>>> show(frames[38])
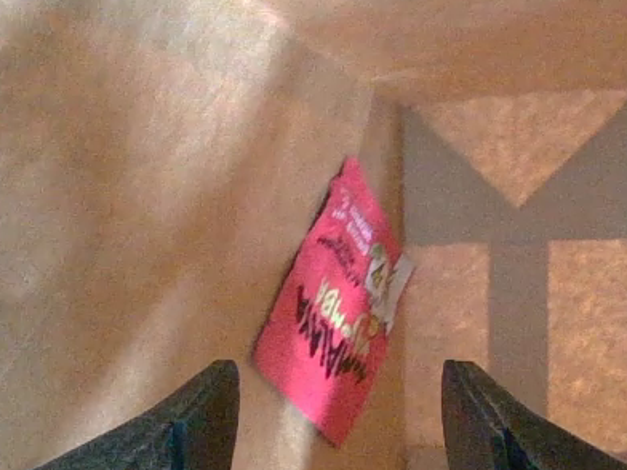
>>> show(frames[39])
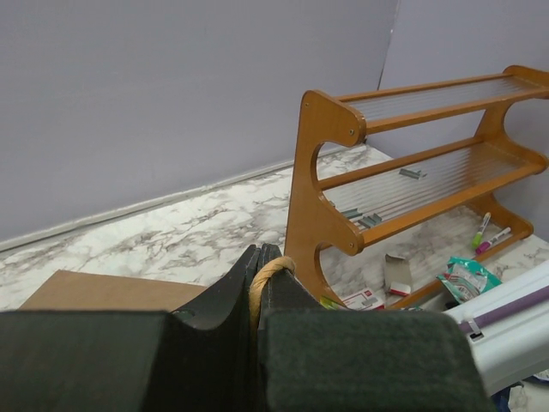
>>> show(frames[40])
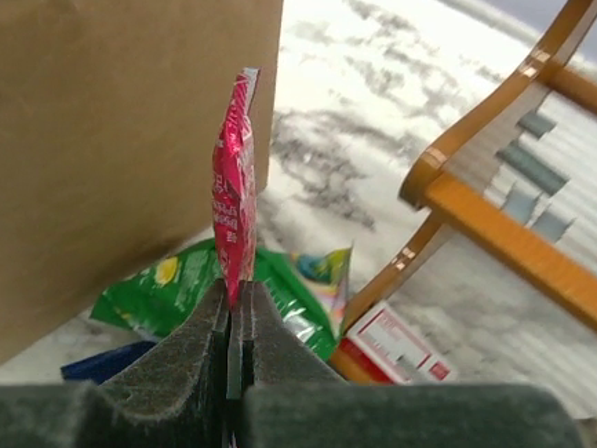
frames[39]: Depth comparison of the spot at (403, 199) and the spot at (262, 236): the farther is the spot at (262, 236).
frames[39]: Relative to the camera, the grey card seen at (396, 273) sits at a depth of 58.1 centimeters.
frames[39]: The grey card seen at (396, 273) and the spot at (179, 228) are 40.9 centimeters apart.
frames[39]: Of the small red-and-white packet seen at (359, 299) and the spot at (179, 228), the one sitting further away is the spot at (179, 228).
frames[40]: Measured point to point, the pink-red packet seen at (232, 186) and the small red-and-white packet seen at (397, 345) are 26.0 centimeters apart.
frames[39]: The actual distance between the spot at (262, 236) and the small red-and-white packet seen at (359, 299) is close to 22.4 centimeters.
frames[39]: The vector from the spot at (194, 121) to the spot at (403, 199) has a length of 43.9 centimeters.
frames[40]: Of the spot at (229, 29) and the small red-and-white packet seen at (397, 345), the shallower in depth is the spot at (229, 29).
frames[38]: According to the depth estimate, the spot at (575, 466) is 7.8 centimeters from the camera.
